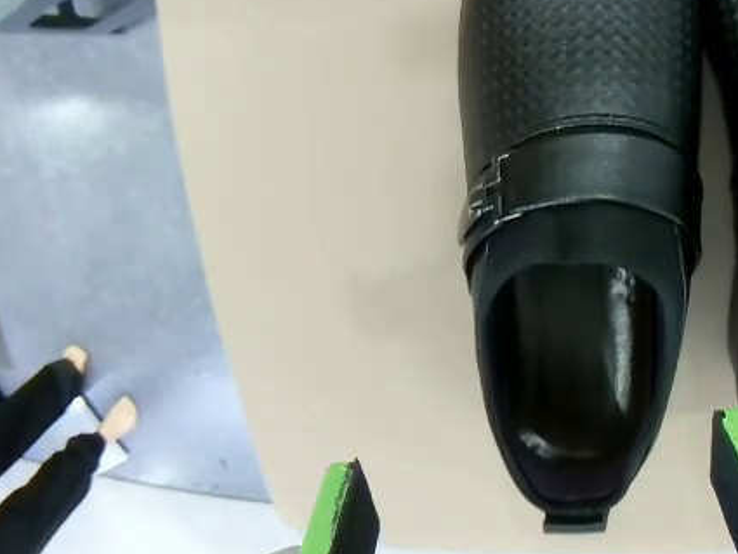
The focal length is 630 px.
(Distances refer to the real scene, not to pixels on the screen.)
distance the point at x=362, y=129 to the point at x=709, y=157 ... 15.1 cm
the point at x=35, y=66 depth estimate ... 141.3 cm
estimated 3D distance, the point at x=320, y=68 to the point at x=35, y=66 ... 149.1 cm
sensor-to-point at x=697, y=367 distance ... 27.0 cm
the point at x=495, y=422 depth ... 21.8 cm
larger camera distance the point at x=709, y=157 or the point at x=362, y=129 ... the point at x=362, y=129
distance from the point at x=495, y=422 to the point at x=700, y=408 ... 13.4 cm
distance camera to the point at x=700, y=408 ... 27.8 cm
